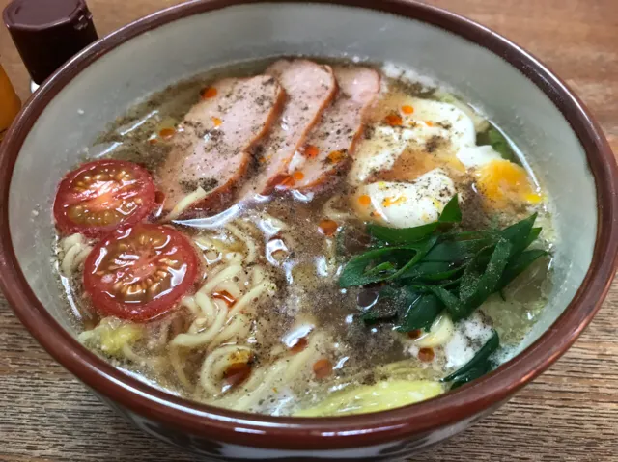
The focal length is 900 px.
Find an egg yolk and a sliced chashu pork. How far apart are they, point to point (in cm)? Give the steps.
Egg yolk: pixel (505, 184), depth: about 30.5 cm
Sliced chashu pork: pixel (219, 140), depth: about 31.7 cm
Offset across the image: about 9.9 cm
Depth offset = 31.7 - 30.5 = 1.2 cm
Distance = sqrt(offset across the image^2 + depth offset^2) = sqrt(9.9^2 + 1.2^2) = 10.0 cm
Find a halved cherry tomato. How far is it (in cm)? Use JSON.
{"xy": [140, 271], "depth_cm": 27.1}
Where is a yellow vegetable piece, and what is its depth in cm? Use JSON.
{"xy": [376, 397], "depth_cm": 25.3}
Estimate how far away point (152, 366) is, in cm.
26.3
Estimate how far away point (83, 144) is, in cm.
31.0
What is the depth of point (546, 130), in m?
0.30
